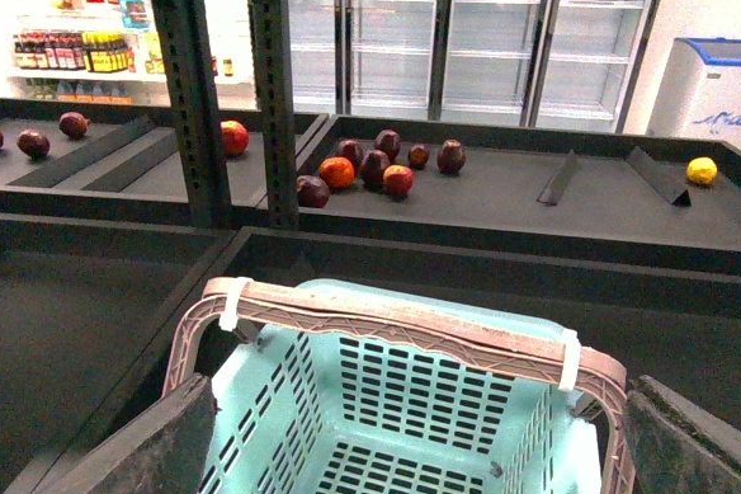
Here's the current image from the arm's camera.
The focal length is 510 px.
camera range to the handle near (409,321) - 29.5 centimeters
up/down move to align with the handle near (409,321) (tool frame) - down by 9.8 centimeters
